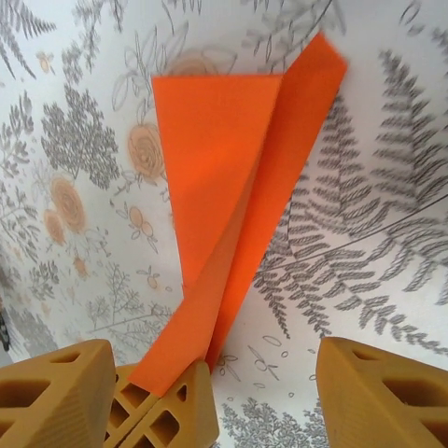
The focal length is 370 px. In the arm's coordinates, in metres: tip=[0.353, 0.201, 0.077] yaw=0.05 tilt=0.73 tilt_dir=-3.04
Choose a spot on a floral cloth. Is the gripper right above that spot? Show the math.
Floral cloth: at (385, 257)
Spot straight below the gripper: (329, 256)
Offset right in the picture ≈ 0.018 m
Offset up in the picture ≈ 0.007 m
Picture right, in the arm's axes = (cos(yaw), sin(yaw)) = (cos(0.05), sin(0.05)) = (0.999, 0.050)
Picture up, in the arm's axes = (-sin(yaw), cos(yaw)) = (-0.050, 0.999)
Move = offset right · picture right + offset up · picture up = 0.018 · (0.999, 0.050) + 0.007 · (-0.050, 0.999) = (0.018, 0.008) m
Goal = tip + move = (0.353, 0.201) + (0.018, 0.008) = (0.371, 0.209) m
Length of the move = √(0.018² + 0.008²) = 0.01970 m
Lined up (within 0.02 m)? 0.01970 < 0.02, so yes
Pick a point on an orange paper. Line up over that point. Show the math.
Orange paper: at (238, 134)
Spot straight below the gripper: (329, 256)
Offset right in the picture ≈ -0.035 m
Offset up in the picture ≈ 0.040 m
Picture right, in the arm's axes = (cos(yaw), sin(yaw)) = (cos(0.05), sin(0.05)) = (0.999, 0.050)
Picture up, in the arm's axes = (-sin(yaw), cos(yaw)) = (-0.050, 0.999)
Move = offset right · picture right + offset up · picture up = -0.035 · (0.999, 0.050) + 0.040 · (-0.050, 0.999) = (-0.037, 0.038) m
Goal = tip + move = (0.353, 0.201) + (-0.037, 0.038) = (0.316, 0.239) m
Length of the move = √((-0.037)² + 0.038²) = 0.053 m
Already lined up (within 0.02 m)? 0.053 ≥ 0.02, so no
